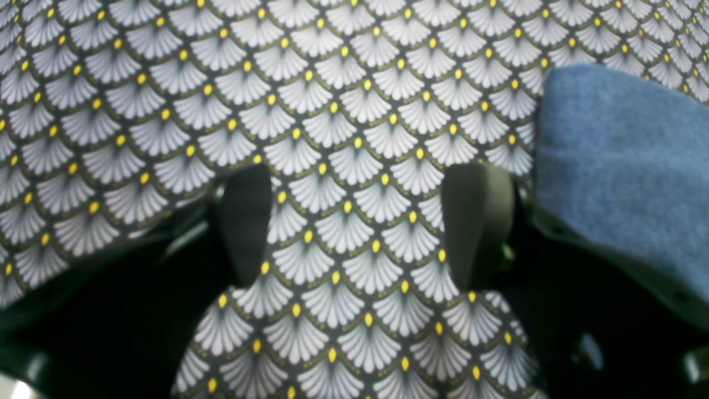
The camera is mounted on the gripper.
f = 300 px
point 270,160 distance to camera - 17.8 cm
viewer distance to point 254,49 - 19.2 cm
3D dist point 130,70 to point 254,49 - 7.5 cm
